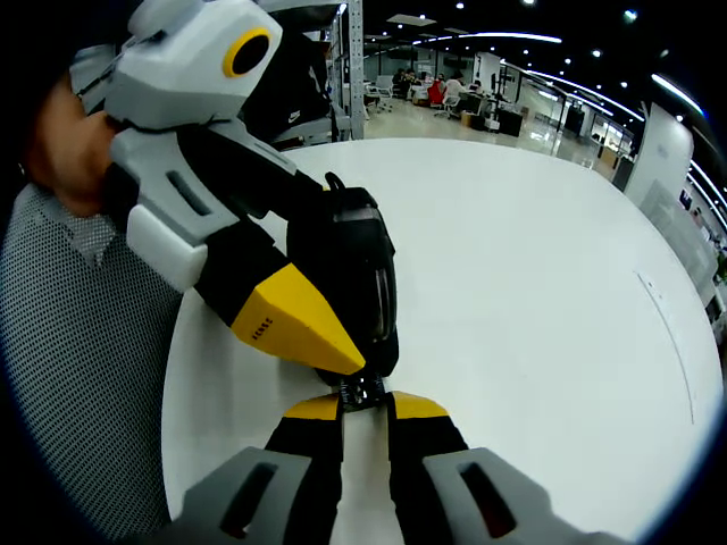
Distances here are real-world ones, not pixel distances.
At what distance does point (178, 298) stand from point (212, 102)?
0.188m

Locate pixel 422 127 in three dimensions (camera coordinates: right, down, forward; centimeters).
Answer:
(80.8, -226.9, 297.8)

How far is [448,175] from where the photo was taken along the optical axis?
0.310 meters

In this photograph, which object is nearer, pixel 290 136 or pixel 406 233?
pixel 406 233

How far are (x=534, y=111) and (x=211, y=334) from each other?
6.111m

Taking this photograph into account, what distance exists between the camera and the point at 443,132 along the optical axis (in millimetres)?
2880

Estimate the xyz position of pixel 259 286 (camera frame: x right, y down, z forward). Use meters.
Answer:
(-0.032, 0.002, 0.065)

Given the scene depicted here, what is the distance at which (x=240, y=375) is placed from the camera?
0.431 ft

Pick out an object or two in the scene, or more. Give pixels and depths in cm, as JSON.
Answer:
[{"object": "tape measure", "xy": [353, 266], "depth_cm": 9.1}]

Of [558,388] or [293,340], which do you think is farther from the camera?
[558,388]

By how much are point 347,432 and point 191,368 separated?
119mm

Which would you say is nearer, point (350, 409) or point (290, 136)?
point (350, 409)

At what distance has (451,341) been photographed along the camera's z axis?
0.148m

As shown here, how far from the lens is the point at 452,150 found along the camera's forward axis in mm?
391

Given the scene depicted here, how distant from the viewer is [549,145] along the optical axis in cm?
303.7

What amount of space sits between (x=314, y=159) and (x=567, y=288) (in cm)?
39.5

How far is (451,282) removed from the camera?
18.0cm

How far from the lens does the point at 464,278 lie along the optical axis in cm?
18.2
